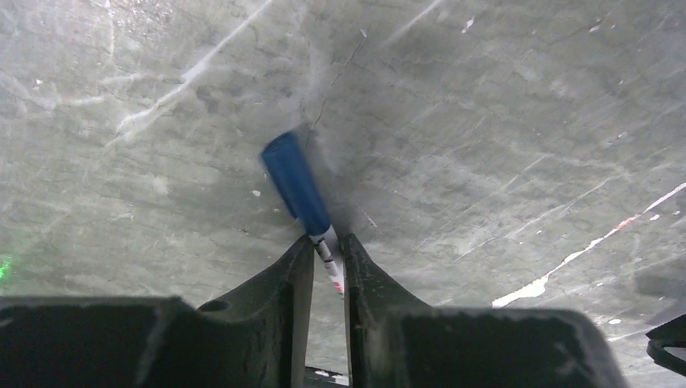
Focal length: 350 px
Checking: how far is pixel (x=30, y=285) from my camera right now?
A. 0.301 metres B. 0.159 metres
B. 0.159 metres

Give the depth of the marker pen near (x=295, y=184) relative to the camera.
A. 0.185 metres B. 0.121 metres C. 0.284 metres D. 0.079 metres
B. 0.121 metres

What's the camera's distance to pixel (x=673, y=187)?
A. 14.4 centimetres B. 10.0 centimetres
A. 14.4 centimetres

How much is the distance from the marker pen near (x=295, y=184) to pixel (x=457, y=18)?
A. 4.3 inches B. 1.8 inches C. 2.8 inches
C. 2.8 inches

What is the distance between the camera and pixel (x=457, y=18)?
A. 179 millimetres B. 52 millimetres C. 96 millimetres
C. 96 millimetres

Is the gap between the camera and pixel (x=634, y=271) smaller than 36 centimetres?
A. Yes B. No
A. Yes

